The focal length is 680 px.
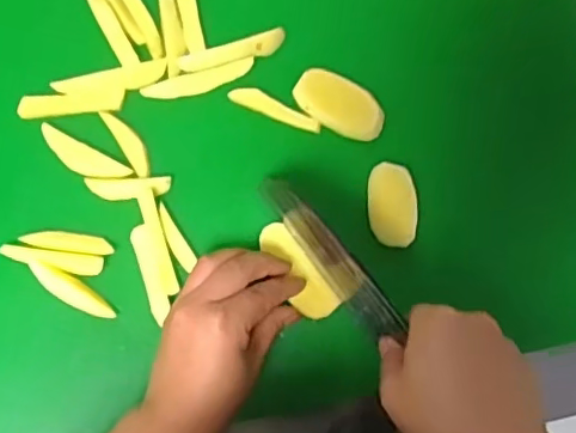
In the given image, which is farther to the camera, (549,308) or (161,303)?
(549,308)

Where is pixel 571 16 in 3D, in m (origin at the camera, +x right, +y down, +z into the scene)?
(0.198, -0.139, 0.487)

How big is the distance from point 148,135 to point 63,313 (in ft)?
0.44

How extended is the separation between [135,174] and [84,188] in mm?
36

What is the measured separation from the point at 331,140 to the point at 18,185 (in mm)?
219

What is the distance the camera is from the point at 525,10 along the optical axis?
491 mm

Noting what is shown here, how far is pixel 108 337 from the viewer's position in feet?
1.49

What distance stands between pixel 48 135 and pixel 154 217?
3.70 inches

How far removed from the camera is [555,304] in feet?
1.62

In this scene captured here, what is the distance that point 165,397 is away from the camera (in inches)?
15.44

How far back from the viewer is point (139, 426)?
38.3cm

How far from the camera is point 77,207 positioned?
463 mm

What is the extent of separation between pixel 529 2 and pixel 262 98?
0.20 m

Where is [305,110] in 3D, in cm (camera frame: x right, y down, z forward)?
(1.2, -7.3, 47.5)

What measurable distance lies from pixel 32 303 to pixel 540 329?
1.184 ft

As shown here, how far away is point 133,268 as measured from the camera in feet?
1.50

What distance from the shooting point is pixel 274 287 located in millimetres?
435

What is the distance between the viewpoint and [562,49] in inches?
19.13

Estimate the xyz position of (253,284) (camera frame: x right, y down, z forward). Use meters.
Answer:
(-0.022, 0.043, 0.431)
